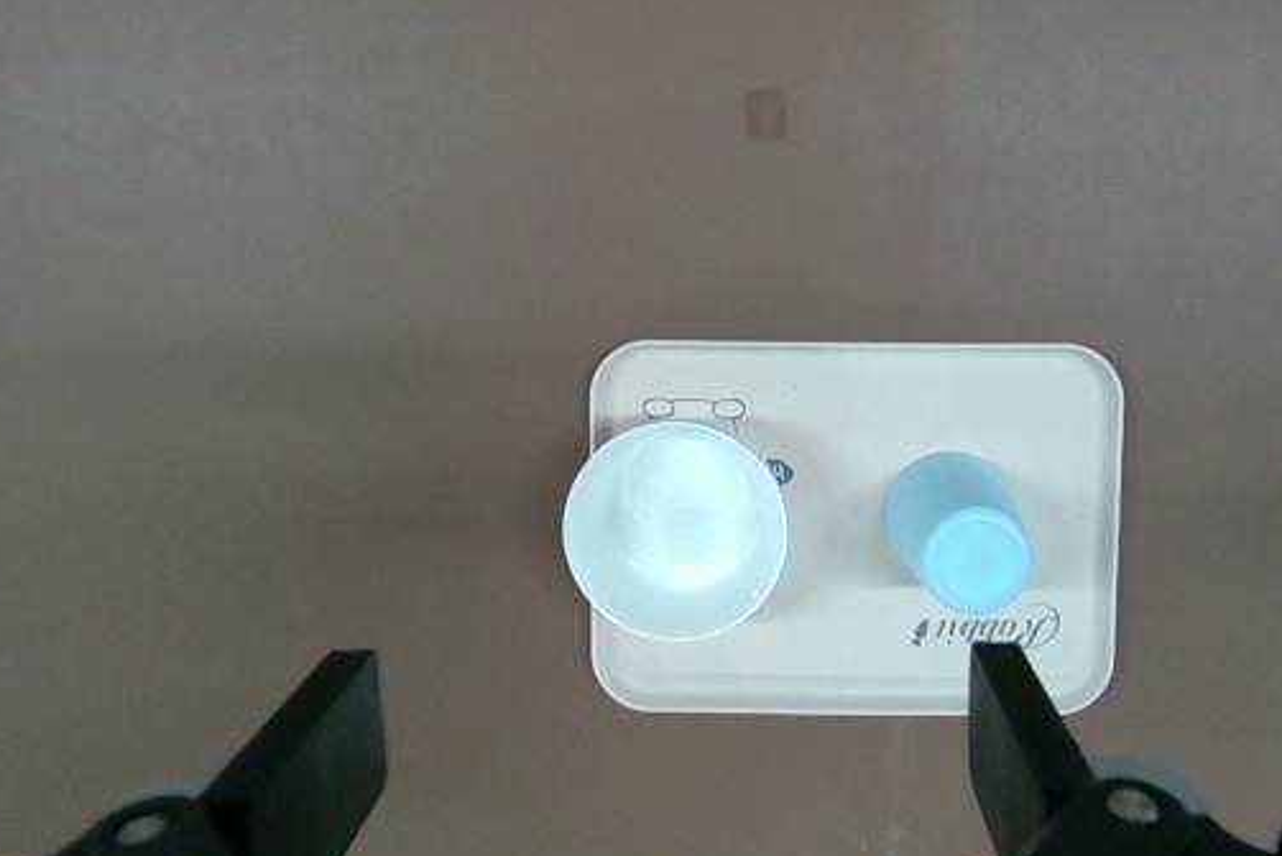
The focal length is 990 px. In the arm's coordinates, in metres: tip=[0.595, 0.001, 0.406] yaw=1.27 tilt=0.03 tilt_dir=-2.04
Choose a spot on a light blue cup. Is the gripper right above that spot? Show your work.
Light blue cup: pixel (953, 522)
Spot straight below the gripper: (747, 338)
Gap right in the image ≈ 0.105 m
Gap up in the image ≈ -0.084 m
Image right, in the arm's axes = (cos(yaw), sin(yaw)) = (cos(1.27), sin(1.27)) = (0.296, 0.955)
Image up, in the arm's axes = (-sin(yaw), cos(yaw)) = (-0.955, 0.296)
Move = gap right × image right + gap up × image up = 0.105 × (0.296, 0.955) + (-0.084) × (-0.955, 0.296) = (0.111, 0.075) m
Target = tip + move = (0.595, 0.001) + (0.111, 0.075) = (0.706, 0.076) m
Length of the move = √(0.111² + 0.075²) = 0.134 m
Lined up (within 0.02 m)? 0.134 ≥ 0.02, so no
